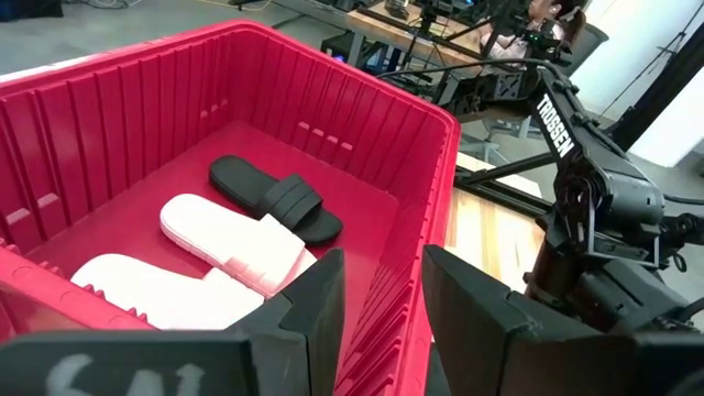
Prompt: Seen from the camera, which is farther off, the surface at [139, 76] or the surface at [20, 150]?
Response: surface at [139, 76]

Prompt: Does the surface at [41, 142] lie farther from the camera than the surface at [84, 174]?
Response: No.

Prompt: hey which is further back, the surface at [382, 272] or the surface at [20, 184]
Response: surface at [382, 272]

